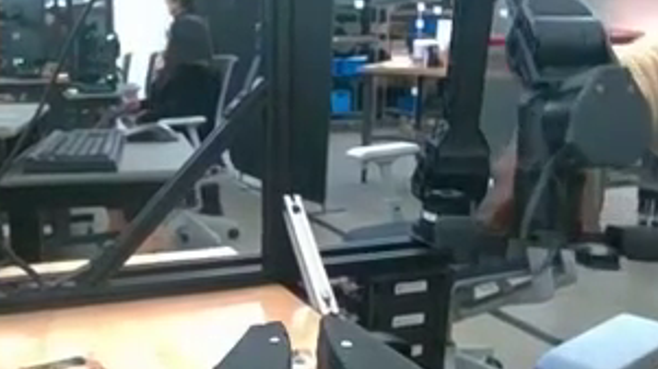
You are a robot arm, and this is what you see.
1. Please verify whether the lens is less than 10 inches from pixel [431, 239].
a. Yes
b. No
b
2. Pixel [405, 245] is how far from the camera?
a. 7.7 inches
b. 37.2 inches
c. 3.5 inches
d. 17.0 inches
b
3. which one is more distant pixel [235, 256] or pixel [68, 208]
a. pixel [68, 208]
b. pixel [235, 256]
a
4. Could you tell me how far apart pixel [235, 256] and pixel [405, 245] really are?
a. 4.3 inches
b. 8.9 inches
b
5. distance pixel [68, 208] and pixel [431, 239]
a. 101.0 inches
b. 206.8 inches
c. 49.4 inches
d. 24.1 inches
d
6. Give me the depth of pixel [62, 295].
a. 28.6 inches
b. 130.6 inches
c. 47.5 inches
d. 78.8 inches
a
